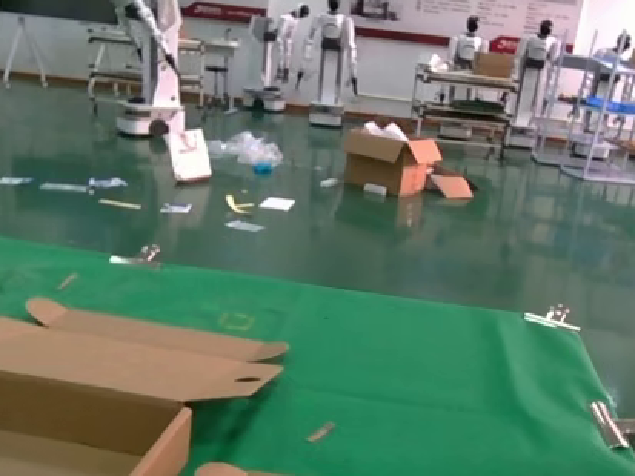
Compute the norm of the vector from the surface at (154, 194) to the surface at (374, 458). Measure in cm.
Approximately 378.2cm.
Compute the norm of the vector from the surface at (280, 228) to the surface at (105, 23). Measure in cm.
Approximately 472.5cm.
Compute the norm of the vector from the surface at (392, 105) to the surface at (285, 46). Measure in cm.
Approximately 137.7cm.
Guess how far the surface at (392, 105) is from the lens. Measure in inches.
The depth is 274.0in.
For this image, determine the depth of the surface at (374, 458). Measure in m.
About 0.514m.
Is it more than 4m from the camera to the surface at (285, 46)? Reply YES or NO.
YES
